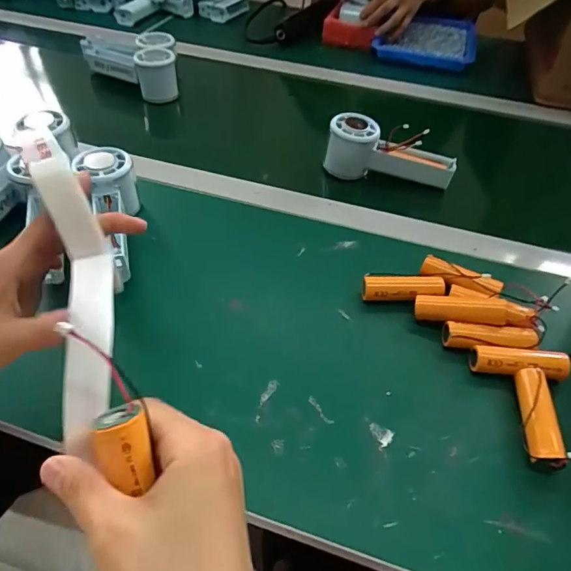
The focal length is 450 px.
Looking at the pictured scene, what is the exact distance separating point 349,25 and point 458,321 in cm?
62.3

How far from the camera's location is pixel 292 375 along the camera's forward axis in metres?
0.363

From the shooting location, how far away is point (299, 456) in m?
0.319

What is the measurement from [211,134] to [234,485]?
102.1 centimetres

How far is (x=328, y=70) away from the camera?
2.513ft

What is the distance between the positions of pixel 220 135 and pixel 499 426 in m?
0.937

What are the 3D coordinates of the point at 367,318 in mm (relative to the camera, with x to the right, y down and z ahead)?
(73, 29, 405)

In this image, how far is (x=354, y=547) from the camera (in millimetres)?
283

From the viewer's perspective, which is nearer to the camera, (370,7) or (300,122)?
(370,7)

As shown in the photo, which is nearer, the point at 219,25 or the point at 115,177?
the point at 115,177

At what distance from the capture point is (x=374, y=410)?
0.344 meters

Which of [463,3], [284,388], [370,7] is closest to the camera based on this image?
[284,388]

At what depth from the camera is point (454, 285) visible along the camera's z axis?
0.406 meters

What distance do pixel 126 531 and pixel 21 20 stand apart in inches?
38.56

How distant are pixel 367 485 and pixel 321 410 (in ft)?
0.201

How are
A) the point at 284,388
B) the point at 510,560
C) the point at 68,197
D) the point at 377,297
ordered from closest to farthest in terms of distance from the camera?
the point at 68,197, the point at 510,560, the point at 284,388, the point at 377,297

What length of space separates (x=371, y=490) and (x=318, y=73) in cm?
67.9

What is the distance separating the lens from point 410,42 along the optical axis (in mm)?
844

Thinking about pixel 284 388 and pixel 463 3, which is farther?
pixel 463 3

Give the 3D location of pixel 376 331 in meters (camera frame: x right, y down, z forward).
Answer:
(0.079, 0.040, 0.396)

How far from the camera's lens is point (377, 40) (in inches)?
31.13

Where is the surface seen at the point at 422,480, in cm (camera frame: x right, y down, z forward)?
(9.4, 13.4, 31.1)

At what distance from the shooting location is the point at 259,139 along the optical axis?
42.93 inches
